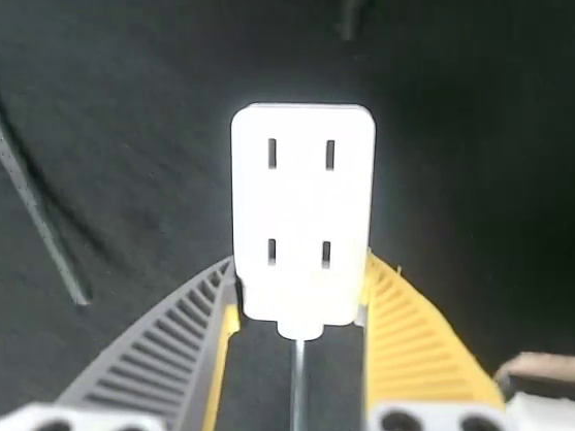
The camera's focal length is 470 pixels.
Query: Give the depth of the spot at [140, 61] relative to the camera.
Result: approx. 155 millimeters
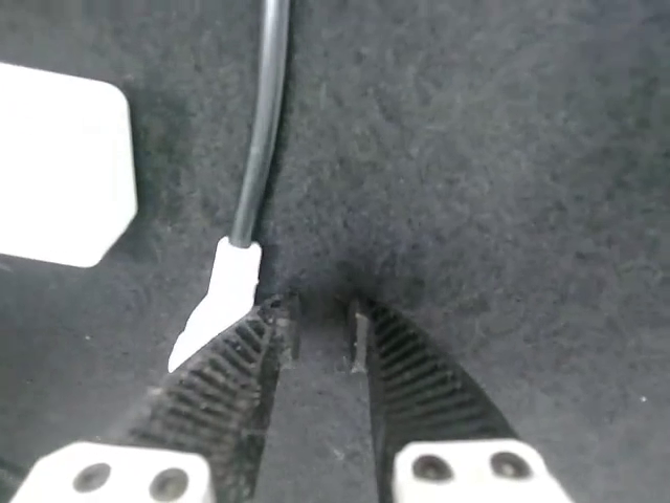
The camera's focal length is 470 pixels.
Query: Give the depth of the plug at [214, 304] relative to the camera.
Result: approx. 115 millimeters
